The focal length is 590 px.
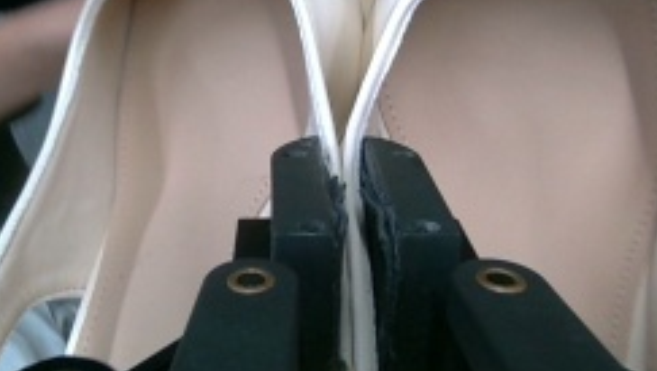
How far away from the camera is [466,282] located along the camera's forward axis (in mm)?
73

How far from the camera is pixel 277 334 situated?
0.207 ft

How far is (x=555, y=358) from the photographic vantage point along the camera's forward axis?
0.198 feet

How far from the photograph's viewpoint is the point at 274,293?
70 mm

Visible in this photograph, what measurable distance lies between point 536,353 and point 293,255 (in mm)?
33

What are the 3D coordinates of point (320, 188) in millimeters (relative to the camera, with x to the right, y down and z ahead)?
(-1, 0, 90)

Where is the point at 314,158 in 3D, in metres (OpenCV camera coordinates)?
(-0.002, -0.005, 0.101)

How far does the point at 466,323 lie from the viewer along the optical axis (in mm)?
68

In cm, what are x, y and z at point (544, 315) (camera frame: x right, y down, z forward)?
(2.4, 1.4, 6.7)

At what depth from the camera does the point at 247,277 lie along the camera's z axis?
74 mm

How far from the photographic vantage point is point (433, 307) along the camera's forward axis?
80mm

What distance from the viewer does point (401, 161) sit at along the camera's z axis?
9.8 centimetres

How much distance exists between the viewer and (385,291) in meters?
0.08
